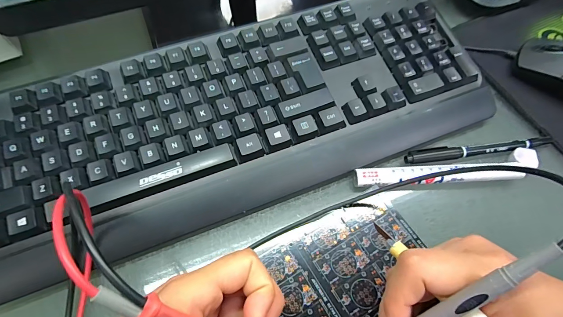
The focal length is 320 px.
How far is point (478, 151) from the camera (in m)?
0.28
